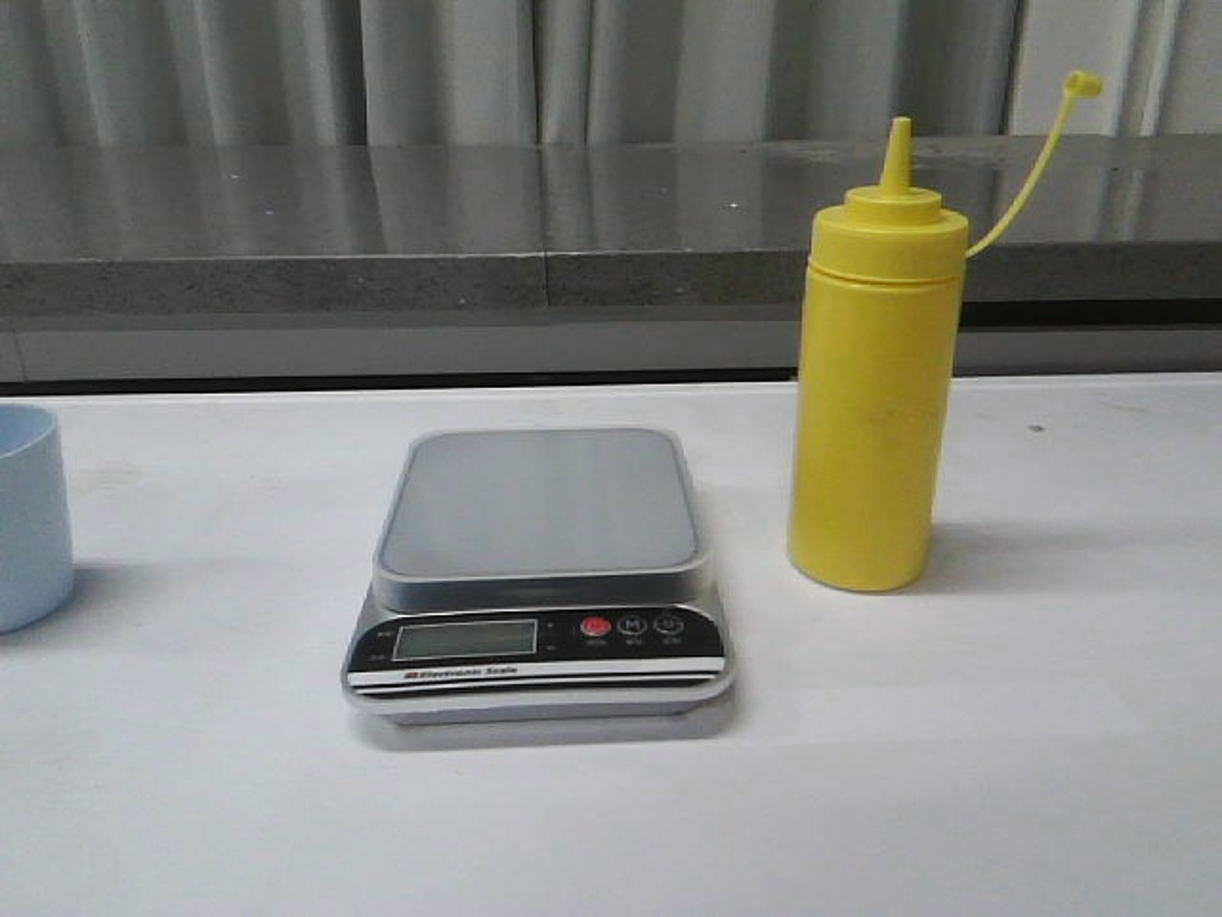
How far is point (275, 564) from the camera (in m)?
0.45
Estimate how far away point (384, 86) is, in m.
1.19
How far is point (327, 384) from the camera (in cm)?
66.0
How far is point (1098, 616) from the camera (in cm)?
40.0
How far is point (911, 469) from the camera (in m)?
0.40
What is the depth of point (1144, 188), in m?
1.22
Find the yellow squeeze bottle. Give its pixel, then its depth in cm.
(888, 268), 36.8 cm
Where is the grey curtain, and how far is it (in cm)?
(75, 73), 126.0 cm
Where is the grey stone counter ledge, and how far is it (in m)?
(1104, 226), 1.230 m
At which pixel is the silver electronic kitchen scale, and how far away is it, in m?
(541, 602), 0.378 m
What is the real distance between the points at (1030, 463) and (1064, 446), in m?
0.04
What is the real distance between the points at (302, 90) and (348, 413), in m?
0.84
